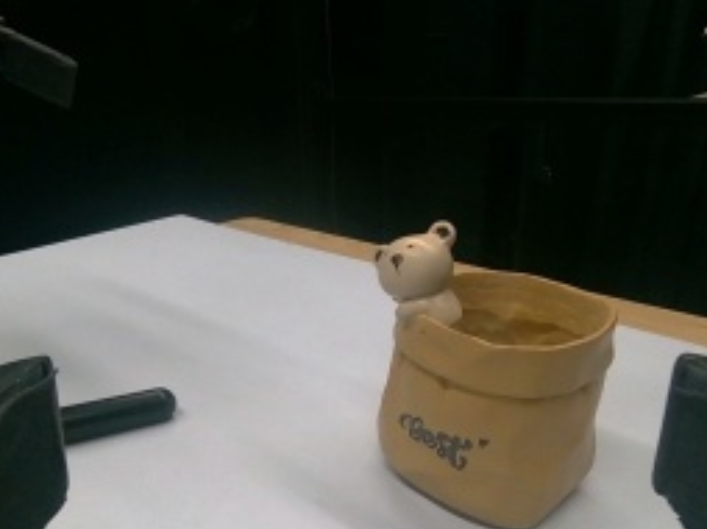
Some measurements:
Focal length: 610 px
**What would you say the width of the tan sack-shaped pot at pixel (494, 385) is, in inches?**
About 2.9 inches, judging by the image.

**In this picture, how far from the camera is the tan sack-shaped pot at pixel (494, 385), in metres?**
That's 0.200 metres.

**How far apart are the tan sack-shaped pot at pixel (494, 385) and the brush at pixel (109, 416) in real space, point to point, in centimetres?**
18.5 centimetres or so.

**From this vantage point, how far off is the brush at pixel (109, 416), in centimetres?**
Looks like 29.5 centimetres.

